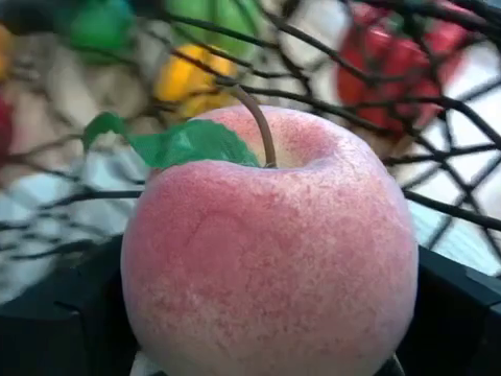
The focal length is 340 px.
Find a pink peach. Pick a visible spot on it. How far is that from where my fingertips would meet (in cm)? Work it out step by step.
Where the fingertips would meet: at (267, 246), depth ≈ 10.9 cm
Pink peach: at (267, 240), depth ≈ 6.1 cm
Forward = object depth − fingertip depth = 6.1 − 10.9 = -4.8 cm
Right of the fingertips ≈ -0.5 cm
Down from the fingertips ≈ -0.9 cm
Straight-line distance = √(forward² + right² + down²) = √((-4.8)² + (-0.5)² + (-0.9)²) = 4.9 cm
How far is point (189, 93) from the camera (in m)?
0.249
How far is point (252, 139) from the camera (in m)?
0.088
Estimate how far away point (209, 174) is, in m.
0.068
